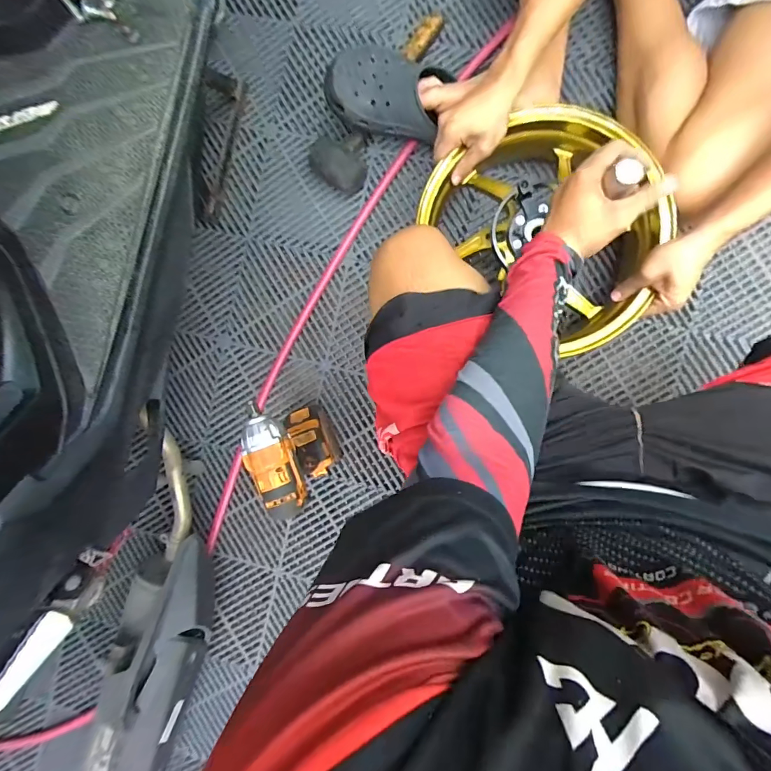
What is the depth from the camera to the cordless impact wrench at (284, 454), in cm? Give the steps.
Edges: (292, 410), (292, 517)
Physical size across the line of sight ≈ 16.9 cm
Size in the image = 517 − 410 = 107 px
Focal length ≈ 390 px
Distance = focal length × physical size ÷ size in the image = 390 × 16.9 ÷ 107 = 61.6 cm
